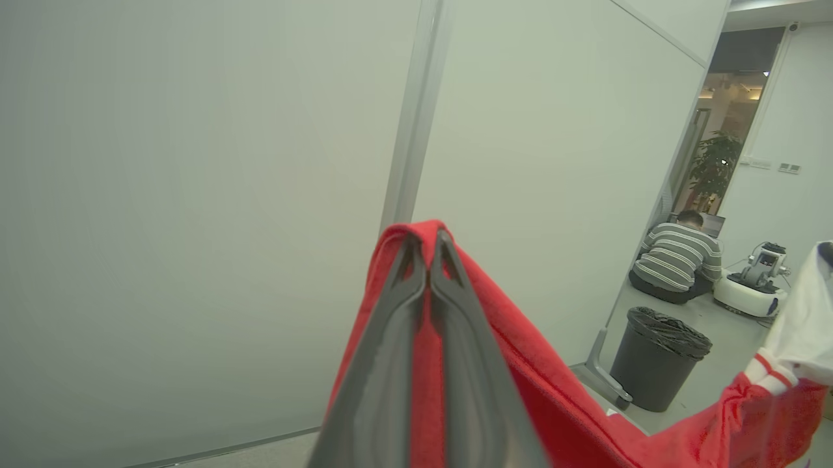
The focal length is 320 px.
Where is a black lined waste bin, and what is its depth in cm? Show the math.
Pixel: (657, 358)
Edges: (635, 405), (675, 317)
Size in the image = √((675 - 635)² + (405 - 317)²) = 97 px
True size ≈ 38.0 cm
Distance from the camera = focal length · true size / size in the image = 320 · 38.0 / 97 = 125.4 cm
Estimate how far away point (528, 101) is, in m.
0.762
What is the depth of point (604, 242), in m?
1.106
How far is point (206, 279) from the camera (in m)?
0.556
